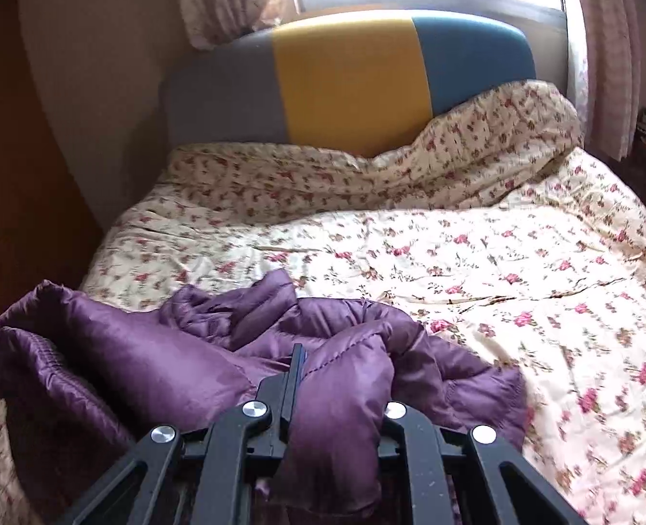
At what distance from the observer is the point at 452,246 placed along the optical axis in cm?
43.6

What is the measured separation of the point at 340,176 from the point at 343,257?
0.326 m

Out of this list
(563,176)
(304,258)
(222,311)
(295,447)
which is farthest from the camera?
(563,176)

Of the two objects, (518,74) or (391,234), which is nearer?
(391,234)

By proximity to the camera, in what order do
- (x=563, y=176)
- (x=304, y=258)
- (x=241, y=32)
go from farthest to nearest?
1. (x=241, y=32)
2. (x=563, y=176)
3. (x=304, y=258)

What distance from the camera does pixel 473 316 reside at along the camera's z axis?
0.275 meters

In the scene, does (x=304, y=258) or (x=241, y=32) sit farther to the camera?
(x=241, y=32)

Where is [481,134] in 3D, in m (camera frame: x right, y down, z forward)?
(0.420, -0.346, 0.656)

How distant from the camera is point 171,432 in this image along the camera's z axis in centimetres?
6.1

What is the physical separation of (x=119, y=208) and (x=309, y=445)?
1.698 metres

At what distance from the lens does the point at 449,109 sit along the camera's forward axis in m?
0.663

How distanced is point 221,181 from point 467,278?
675 mm

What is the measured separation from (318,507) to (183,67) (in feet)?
3.208

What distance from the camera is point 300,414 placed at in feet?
0.245

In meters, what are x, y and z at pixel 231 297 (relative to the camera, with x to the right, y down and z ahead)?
(-0.106, 0.040, 0.333)

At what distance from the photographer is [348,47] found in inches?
24.02

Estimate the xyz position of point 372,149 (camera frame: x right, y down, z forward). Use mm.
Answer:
(128, -294, 726)

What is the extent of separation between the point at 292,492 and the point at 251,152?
0.770 m

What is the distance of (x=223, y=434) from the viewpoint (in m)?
0.063

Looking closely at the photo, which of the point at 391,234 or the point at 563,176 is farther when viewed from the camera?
the point at 563,176

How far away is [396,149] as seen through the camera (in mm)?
722

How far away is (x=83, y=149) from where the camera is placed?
42.21 inches

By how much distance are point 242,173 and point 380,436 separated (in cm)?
78.5
